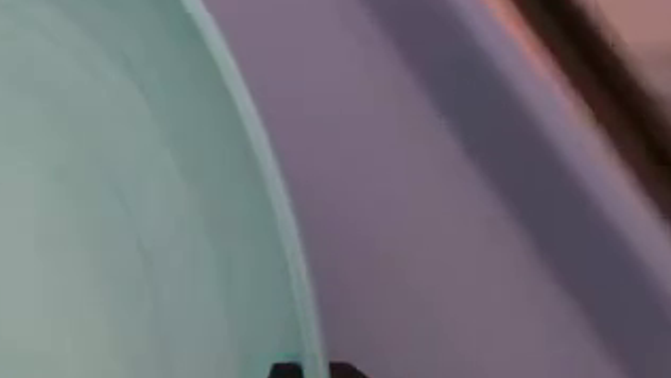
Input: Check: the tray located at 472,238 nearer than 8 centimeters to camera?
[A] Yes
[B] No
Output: B
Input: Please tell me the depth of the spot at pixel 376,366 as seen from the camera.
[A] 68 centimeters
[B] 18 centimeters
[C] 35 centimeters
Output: B
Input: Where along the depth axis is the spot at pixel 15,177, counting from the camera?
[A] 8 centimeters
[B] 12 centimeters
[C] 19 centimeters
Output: B
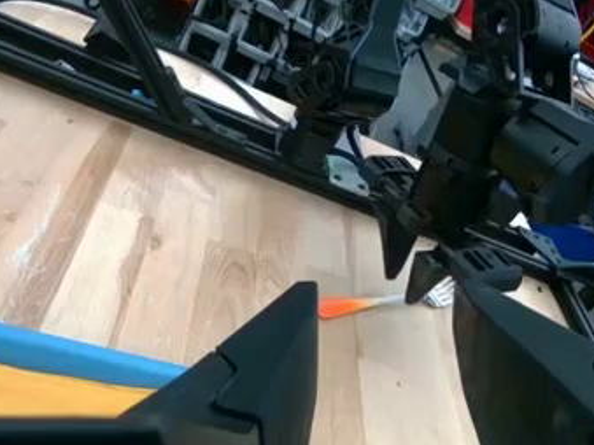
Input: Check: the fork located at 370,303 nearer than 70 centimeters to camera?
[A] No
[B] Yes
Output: B
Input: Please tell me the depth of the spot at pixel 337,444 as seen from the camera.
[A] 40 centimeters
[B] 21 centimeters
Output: A
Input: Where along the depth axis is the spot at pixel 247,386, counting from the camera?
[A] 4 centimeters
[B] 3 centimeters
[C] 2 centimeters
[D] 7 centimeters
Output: D
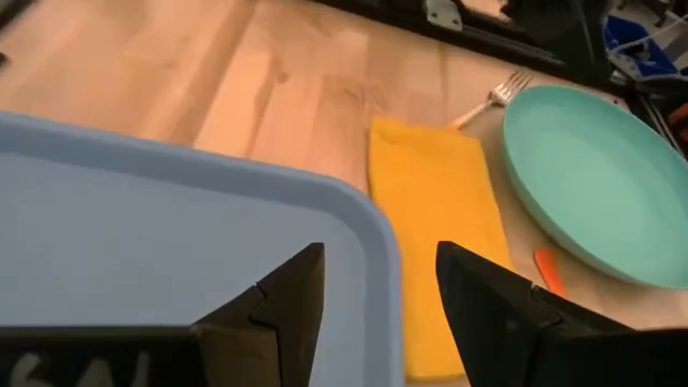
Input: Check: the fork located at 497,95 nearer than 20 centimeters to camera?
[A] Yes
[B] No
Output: B
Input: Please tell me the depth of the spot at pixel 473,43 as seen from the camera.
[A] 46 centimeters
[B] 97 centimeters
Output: A
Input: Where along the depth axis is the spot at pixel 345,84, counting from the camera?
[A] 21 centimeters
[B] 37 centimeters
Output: B
